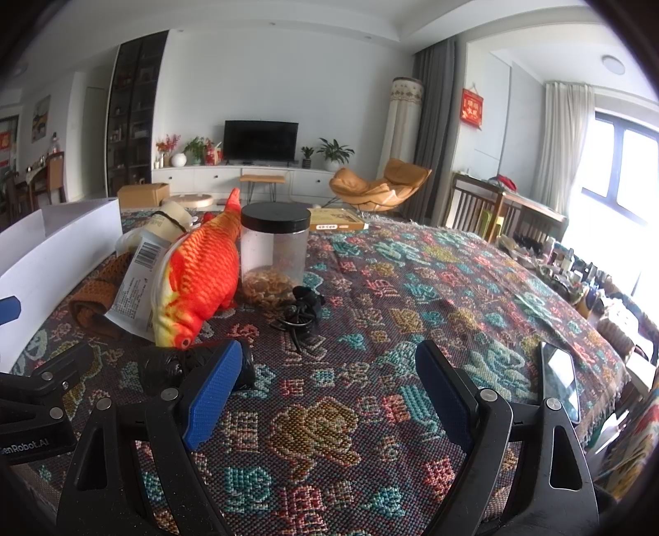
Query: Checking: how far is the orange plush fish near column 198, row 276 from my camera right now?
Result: about 22.6 centimetres
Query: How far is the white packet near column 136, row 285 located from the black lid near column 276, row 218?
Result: about 17.8 centimetres
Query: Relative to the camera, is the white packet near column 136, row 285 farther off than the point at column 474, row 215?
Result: nope
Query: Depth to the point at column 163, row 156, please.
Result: about 239.0 centimetres
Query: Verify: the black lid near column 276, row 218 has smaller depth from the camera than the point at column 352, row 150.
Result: yep
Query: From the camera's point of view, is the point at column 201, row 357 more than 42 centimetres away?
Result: nope
